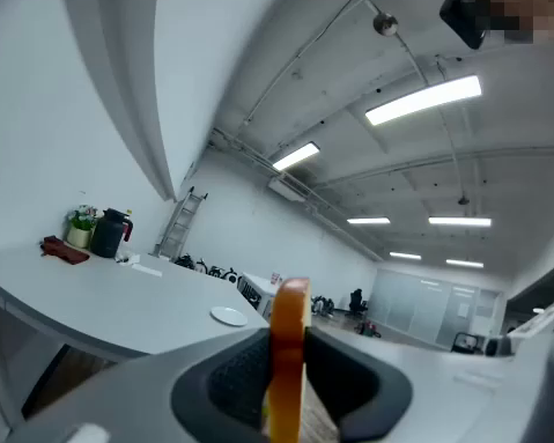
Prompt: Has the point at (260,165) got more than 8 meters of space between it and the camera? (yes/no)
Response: No.

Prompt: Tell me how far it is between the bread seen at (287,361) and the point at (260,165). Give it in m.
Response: Roughly 4.37 meters.

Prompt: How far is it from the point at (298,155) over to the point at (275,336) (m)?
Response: Roughly 2.96 meters.

